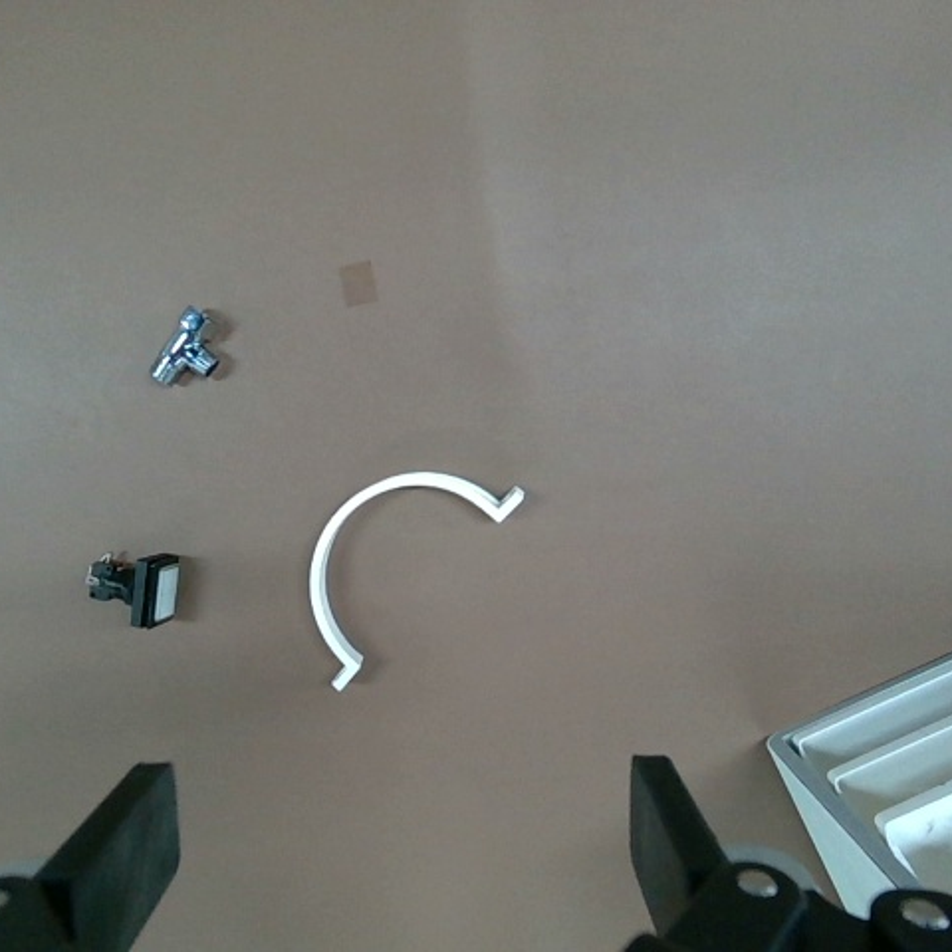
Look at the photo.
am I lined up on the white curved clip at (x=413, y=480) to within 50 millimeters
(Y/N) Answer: Y
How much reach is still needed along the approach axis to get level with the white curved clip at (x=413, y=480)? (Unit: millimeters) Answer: 399 millimeters
